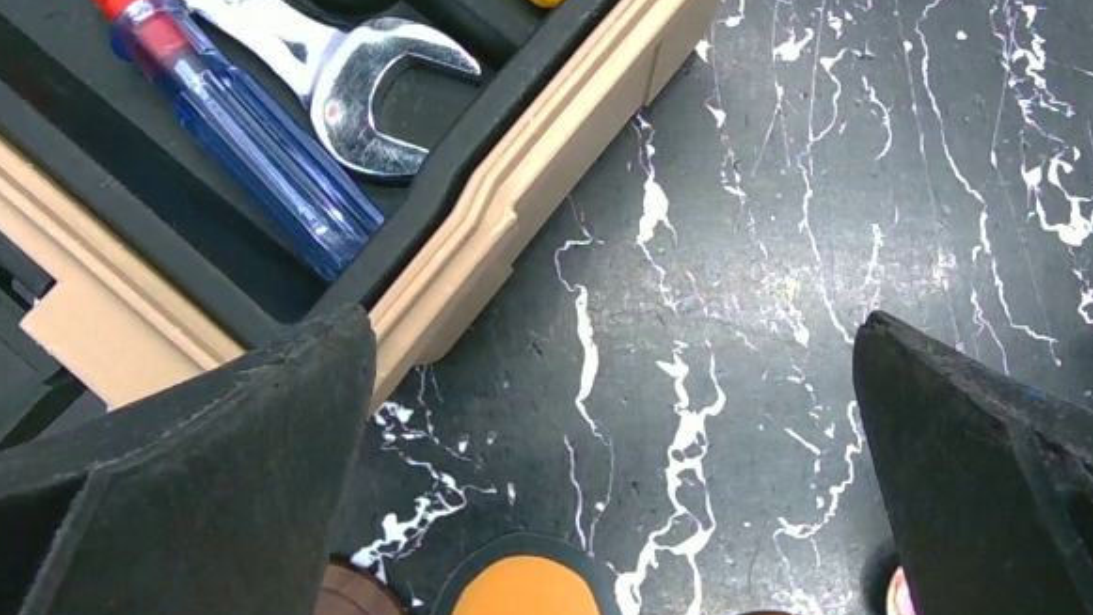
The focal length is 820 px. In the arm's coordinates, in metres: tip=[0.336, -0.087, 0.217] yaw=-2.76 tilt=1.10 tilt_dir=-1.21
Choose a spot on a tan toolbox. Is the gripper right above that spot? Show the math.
Tan toolbox: pixel (115, 322)
Spot straight below the gripper: (598, 373)
Gap right in the image ≈ -0.107 m
Gap up in the image ≈ 0.003 m
Image right, in the arm's axes = (cos(yaw), sin(yaw)) = (cos(-2.76), sin(-2.76)) = (-0.928, -0.372)
Image up, in the arm's axes = (-sin(yaw), cos(yaw)) = (0.372, -0.928)
Move = gap right × image right + gap up × image up = -0.107 × (-0.928, -0.372) + 0.003 × (0.372, -0.928) = (0.100, 0.037) m
Goal = tip + move = (0.336, -0.087) + (0.100, 0.037) = (0.436, -0.050) m
Length of the move = √(0.100² + 0.037²) = 0.107 m
Lined up (within 0.02 m)? 0.107 ≥ 0.02, so no
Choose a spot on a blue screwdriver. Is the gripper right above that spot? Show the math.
Blue screwdriver: pixel (237, 121)
Spot straight below the gripper: (598, 373)
Gap right in the image ≈ -0.098 m
Gap up in the image ≈ 0.059 m
Image right, in the arm's axes = (cos(yaw), sin(yaw)) = (cos(-2.76), sin(-2.76)) = (-0.928, -0.372)
Image up, in the arm's axes = (-sin(yaw), cos(yaw)) = (0.372, -0.928)
Move = gap right × image right + gap up × image up = -0.098 × (-0.928, -0.372) + 0.059 × (0.372, -0.928) = (0.113, -0.018) m
Goal = tip + move = (0.336, -0.087) + (0.113, -0.018) = (0.449, -0.105) m
Length of the move = √(0.113² + (-0.018)²) = 0.114 m
Lined up (within 0.02 m)? 0.114 ≥ 0.02, so no
